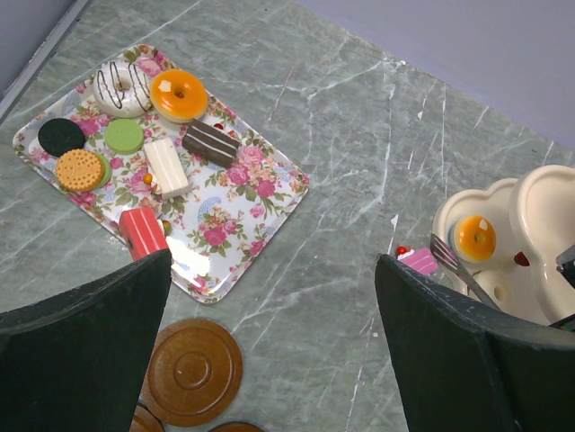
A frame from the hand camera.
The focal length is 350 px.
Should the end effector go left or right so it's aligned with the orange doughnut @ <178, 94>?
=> Left.
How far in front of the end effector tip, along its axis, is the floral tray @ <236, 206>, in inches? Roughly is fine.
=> 8 inches.
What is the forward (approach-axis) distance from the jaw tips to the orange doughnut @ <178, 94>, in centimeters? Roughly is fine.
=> 32 centimeters.
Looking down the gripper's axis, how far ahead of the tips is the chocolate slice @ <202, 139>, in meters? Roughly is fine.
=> 0.27 meters.
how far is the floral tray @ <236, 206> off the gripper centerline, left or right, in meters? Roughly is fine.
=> Left by 0.06 meters.
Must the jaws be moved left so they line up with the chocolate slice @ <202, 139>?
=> Yes.
